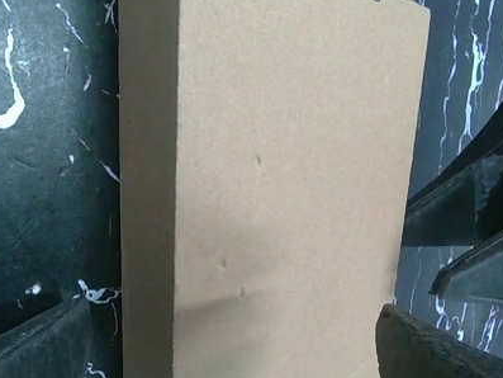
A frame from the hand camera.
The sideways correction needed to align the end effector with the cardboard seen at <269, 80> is 0.011 metres right.
